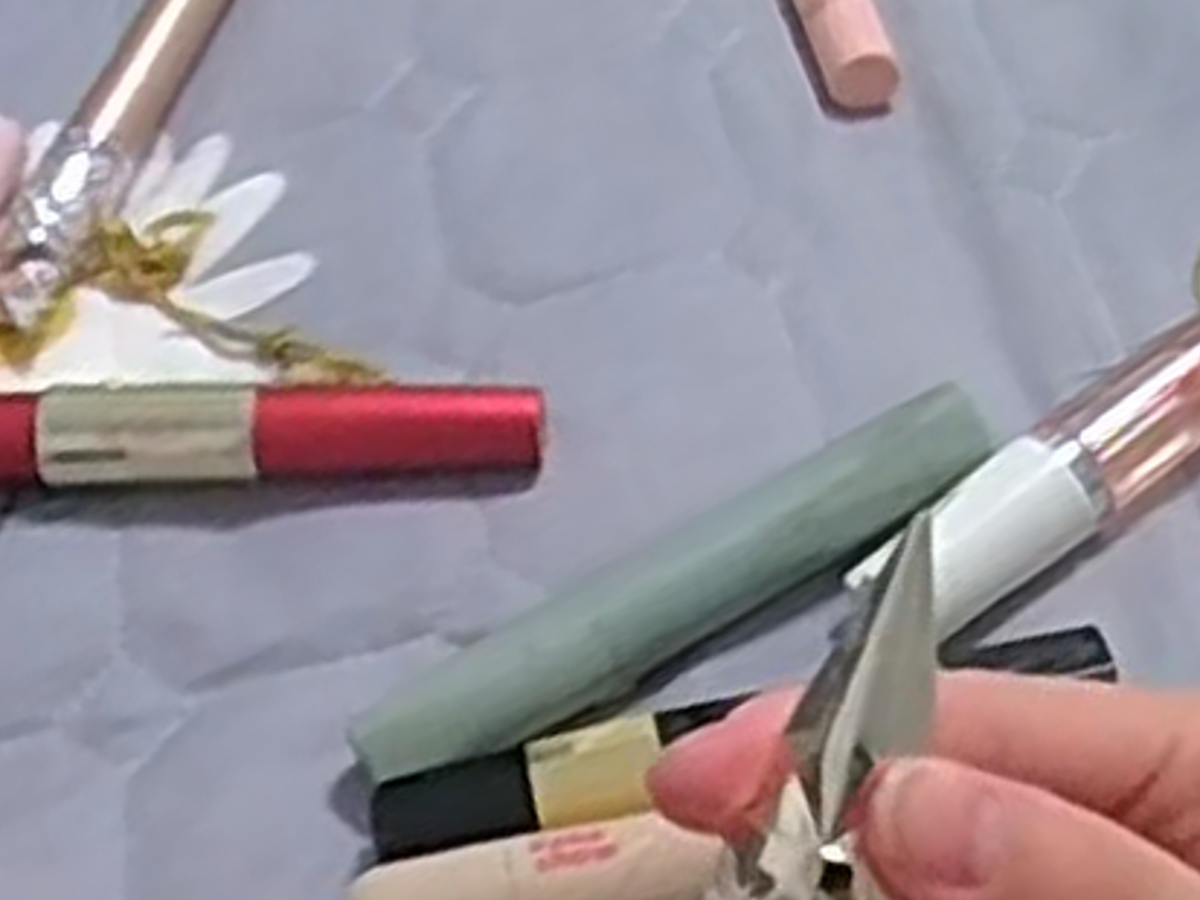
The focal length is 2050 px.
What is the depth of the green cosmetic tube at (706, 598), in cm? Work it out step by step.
Endpoints: (366, 774), (982, 419)
Actual size ≈ 12.8 cm
Size in the image = √((982 − 366)² + (774 − 419)²) = 711 px
Distance = focal length × actual size / size in the image = 2050 × 12.8 / 711 = 36.9 cm
